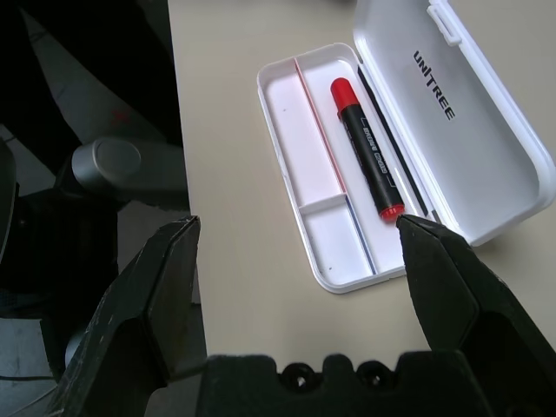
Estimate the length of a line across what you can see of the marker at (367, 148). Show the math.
Real size ≈ 1.7 cm
Edges: (356, 153), (377, 144)
Apparent size = √((377 - 356)² + (153 - 144)²) = 23 px
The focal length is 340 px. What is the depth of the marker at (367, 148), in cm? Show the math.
Distance = focal length × real size / apparent size = 340 × 1.7 / 23 = 25.1 cm
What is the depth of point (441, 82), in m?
0.203
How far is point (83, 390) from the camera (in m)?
0.061
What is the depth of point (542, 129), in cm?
24.6
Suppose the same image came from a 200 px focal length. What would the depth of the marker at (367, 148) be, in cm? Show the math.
Distance = focal length × real size / apparent size = 200 × 1.7 / 23 = 14.8 cm
